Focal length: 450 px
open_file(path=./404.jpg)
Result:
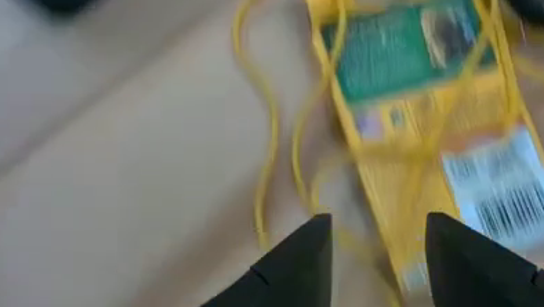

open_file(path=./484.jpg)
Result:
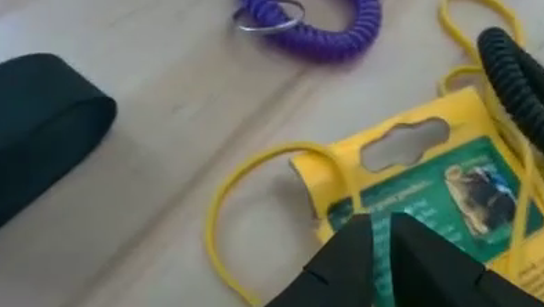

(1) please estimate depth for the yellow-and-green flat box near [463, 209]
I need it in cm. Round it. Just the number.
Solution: 12
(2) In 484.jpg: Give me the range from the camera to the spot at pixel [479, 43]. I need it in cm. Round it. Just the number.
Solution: 14
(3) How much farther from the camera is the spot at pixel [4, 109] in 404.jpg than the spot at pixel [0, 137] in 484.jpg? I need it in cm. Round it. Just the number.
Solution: 6
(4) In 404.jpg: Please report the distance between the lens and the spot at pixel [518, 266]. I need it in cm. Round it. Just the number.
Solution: 7
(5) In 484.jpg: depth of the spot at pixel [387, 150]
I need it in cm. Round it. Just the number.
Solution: 13
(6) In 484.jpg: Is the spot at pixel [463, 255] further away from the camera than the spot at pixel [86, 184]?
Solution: no
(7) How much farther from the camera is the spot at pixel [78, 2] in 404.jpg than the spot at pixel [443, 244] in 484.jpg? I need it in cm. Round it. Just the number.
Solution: 8
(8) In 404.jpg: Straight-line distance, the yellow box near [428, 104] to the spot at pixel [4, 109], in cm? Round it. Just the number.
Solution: 14
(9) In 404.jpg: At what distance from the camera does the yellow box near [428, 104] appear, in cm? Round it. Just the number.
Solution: 15
